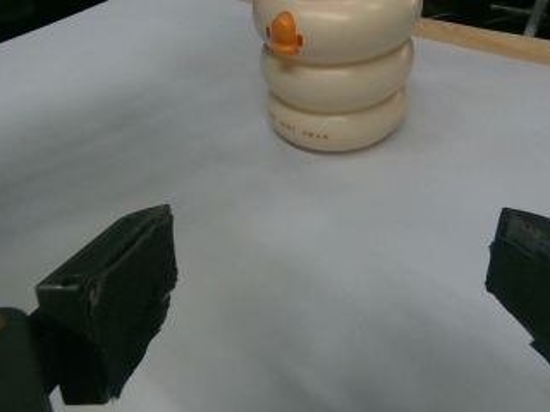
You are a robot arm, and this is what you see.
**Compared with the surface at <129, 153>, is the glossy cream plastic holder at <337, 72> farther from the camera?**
No.

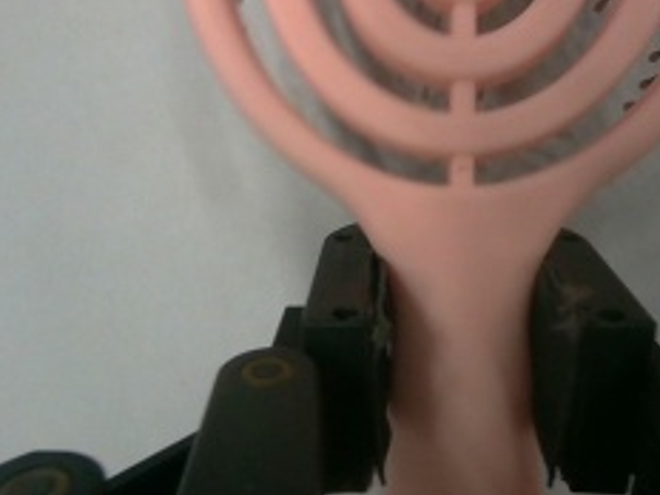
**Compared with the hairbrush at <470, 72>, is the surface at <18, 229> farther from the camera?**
Yes.

